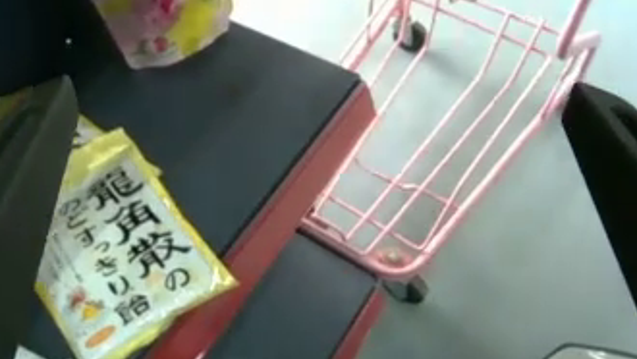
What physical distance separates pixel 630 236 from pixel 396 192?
3.524ft

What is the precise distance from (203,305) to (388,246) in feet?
2.070

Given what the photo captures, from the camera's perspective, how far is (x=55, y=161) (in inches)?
4.33

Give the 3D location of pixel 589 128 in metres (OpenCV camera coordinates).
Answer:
(0.049, -0.009, 0.116)

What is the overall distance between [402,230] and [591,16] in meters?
0.776

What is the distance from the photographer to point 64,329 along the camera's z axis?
1.528 ft

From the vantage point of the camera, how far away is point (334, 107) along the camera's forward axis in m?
0.621

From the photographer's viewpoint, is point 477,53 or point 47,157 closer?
point 47,157

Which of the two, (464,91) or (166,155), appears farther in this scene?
(464,91)

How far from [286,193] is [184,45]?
0.649ft

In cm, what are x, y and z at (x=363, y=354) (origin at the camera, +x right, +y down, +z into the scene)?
(7.0, 27.1, 101.4)

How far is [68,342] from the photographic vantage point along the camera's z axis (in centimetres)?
46.6

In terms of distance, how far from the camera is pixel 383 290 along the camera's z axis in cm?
96.8

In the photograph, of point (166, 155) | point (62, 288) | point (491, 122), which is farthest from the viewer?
point (491, 122)

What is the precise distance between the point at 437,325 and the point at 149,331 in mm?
676

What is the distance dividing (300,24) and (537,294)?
2.499 feet

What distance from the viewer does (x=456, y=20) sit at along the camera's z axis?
145.2 cm

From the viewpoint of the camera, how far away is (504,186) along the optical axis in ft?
3.992

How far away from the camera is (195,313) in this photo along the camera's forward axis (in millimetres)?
494

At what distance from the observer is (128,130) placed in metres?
0.597

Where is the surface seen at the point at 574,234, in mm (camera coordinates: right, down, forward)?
(453, 95, 1159)

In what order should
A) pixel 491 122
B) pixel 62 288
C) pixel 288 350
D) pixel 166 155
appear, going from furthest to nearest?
pixel 491 122
pixel 288 350
pixel 166 155
pixel 62 288

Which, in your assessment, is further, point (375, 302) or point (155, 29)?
point (375, 302)
